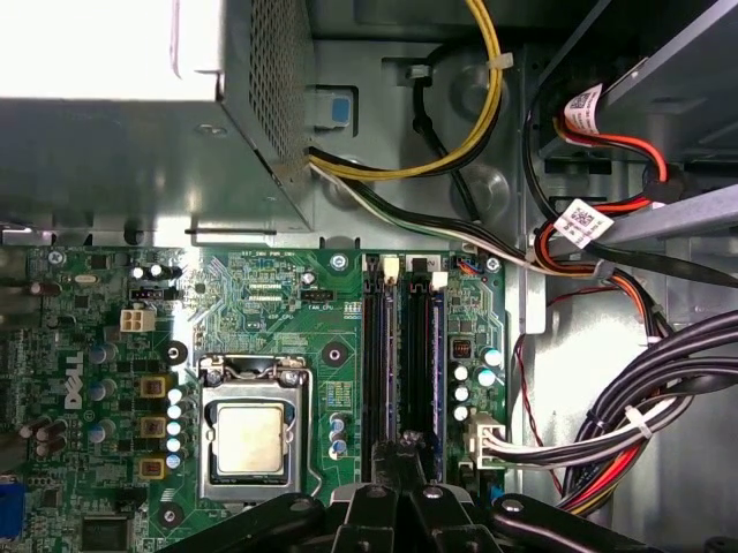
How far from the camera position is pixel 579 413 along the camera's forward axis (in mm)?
231

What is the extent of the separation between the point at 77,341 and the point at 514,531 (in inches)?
8.05

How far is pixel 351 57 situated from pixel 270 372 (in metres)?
0.16

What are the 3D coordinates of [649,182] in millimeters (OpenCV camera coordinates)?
(91, -32, 146)

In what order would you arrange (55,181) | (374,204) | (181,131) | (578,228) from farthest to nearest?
(374,204) → (578,228) → (55,181) → (181,131)

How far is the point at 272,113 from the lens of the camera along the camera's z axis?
0.12 m

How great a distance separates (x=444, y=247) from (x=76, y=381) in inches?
7.27

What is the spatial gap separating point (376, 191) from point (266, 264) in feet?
0.21

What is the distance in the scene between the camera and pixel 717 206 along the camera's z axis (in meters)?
0.10

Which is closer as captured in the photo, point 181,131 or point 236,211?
point 181,131

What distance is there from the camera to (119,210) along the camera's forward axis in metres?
0.17

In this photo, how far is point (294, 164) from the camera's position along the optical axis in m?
0.16

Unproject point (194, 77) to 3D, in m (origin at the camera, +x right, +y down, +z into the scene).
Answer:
(-0.028, -0.034, 0.075)

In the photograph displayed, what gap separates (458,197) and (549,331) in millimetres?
82

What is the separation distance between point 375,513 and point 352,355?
4.81 inches

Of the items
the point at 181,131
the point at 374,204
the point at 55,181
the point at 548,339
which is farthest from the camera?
the point at 548,339

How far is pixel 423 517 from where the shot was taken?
0.09m

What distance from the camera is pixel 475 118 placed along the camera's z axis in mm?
230

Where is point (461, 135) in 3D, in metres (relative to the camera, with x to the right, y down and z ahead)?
(0.048, -0.074, 0.230)

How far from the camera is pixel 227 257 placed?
0.21 meters

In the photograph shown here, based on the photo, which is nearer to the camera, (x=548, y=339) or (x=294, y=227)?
(x=294, y=227)

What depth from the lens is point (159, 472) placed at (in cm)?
20.5

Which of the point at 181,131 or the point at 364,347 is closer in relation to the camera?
the point at 181,131
